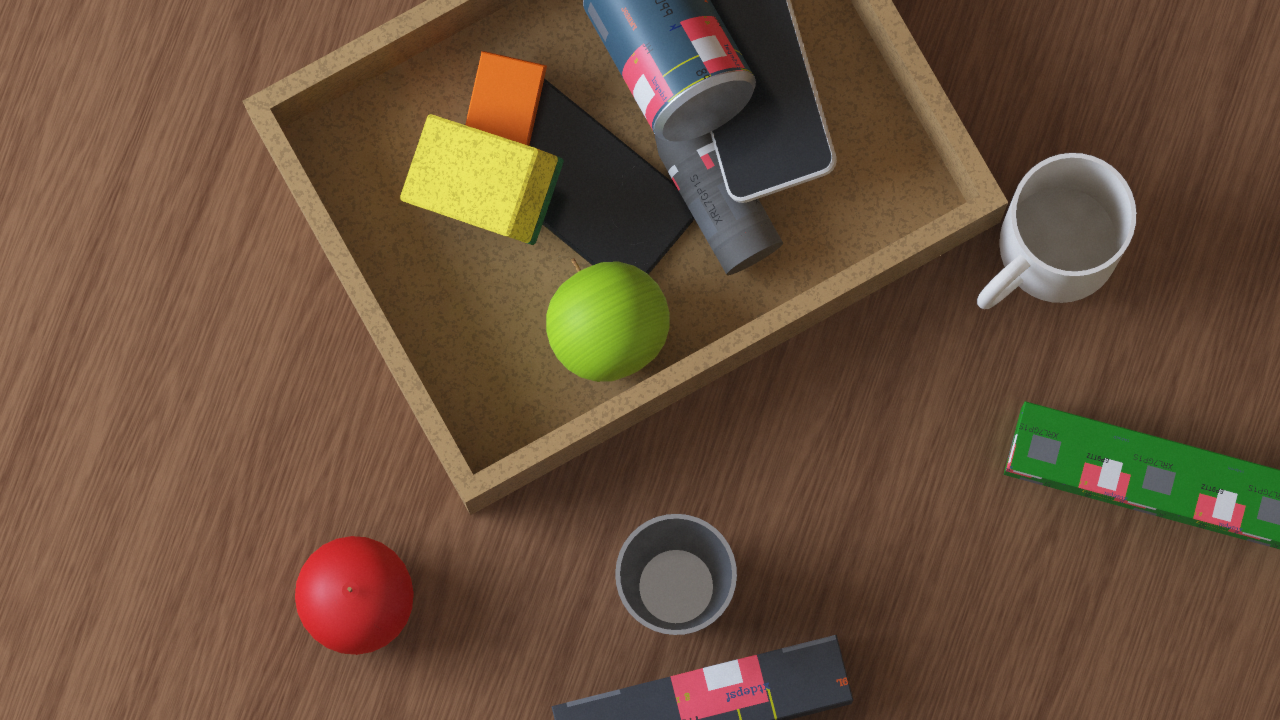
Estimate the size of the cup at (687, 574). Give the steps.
Real size ≈ 7.7 cm
Edges: (615, 574), (736, 574)
Size in the image = 736 − 615 = 121 px
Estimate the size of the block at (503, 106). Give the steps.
Real size ≈ 5.2 cm
Edges: (497, 135), (514, 58)
Size in the image = √((514 − 497)² + (135 − 58)²) = 79 px
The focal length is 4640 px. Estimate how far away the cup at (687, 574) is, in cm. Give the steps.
Distance = focal length × real size / size in the image = 4640 × 7.7 / 121 = 295.3 cm
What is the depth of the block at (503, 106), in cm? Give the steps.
Distance = focal length × real size / size in the image = 4640 × 5.2 / 79 = 305.4 cm
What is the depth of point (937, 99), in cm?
300.5
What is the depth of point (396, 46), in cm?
303.2
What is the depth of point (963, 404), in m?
3.05
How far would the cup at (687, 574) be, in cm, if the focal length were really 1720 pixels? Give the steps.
Distance = focal length × real size / size in the image = 1720 × 7.7 / 121 = 109.5 cm
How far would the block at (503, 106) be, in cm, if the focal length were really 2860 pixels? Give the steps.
Distance = focal length × real size / size in the image = 2860 × 5.2 / 79 = 188.3 cm
